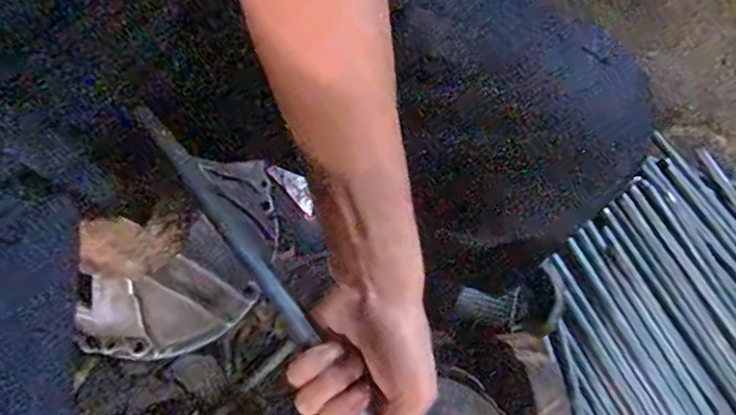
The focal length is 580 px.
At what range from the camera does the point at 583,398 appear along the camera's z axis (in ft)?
2.481

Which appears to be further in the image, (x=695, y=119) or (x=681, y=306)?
(x=695, y=119)

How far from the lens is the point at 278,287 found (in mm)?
382

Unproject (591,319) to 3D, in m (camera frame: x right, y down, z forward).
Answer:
(0.302, 0.153, 0.767)

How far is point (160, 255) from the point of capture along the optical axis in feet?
2.060

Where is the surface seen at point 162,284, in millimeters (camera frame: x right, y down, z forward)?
(-232, 89, 674)

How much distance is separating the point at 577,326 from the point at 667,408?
16.0 cm

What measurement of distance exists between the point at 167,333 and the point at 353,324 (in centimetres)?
45.1

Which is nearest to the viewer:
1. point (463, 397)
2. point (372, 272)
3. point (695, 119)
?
point (372, 272)

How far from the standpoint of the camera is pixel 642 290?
30.30 inches

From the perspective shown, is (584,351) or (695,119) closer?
(584,351)

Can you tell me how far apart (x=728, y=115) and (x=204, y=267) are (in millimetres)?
836

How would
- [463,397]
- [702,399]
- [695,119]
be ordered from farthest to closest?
[695,119]
[702,399]
[463,397]

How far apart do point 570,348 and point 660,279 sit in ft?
0.519

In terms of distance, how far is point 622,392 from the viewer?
2.465 ft

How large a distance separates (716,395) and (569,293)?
243 mm

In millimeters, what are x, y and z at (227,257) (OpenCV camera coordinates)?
(-168, 61, 712)

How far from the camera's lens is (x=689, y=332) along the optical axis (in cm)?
76.3

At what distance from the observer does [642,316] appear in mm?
763

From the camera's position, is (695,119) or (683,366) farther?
(695,119)

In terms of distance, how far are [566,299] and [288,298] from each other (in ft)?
1.649

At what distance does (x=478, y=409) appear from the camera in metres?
0.621

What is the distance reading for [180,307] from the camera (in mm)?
709
